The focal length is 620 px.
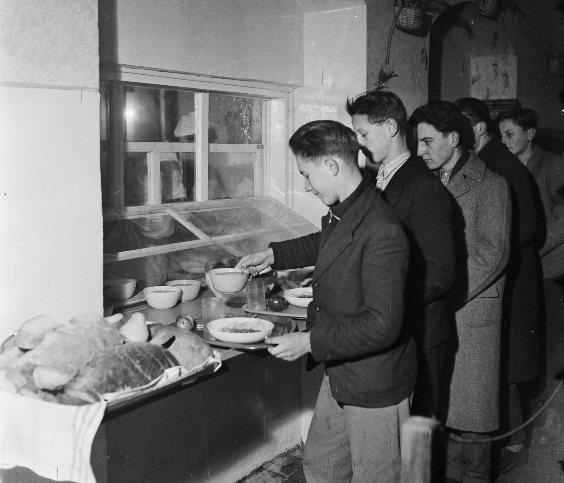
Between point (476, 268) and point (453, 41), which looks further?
point (453, 41)

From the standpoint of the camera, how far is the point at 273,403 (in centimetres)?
336

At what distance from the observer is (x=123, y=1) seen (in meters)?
2.55

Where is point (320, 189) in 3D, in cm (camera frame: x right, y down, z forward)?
(12, -16, 188)

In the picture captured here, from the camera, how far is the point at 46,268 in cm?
203

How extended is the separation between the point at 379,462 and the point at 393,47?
244 cm

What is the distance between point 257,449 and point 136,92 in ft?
6.31

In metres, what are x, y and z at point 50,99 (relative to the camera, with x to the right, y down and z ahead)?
(-0.74, -0.46, 1.99)

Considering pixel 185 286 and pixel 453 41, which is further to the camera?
pixel 453 41

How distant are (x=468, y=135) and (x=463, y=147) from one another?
541 millimetres

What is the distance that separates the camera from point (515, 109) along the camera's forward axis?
17.9 ft

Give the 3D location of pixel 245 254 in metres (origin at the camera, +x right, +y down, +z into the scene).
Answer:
(-0.17, 0.06, 2.94)

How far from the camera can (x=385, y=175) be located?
2.47m

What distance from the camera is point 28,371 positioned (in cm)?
174

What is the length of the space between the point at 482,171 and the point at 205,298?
137 centimetres

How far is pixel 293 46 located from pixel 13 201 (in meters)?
2.03

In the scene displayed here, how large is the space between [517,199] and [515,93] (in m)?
2.85

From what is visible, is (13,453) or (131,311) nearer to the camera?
(13,453)

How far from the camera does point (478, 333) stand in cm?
281

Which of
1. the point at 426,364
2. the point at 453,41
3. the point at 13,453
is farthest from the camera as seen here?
the point at 453,41

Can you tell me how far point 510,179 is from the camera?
10.3 ft

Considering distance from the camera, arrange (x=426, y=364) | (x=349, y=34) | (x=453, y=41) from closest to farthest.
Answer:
(x=426, y=364)
(x=349, y=34)
(x=453, y=41)

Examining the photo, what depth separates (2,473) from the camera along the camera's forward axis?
2.03m
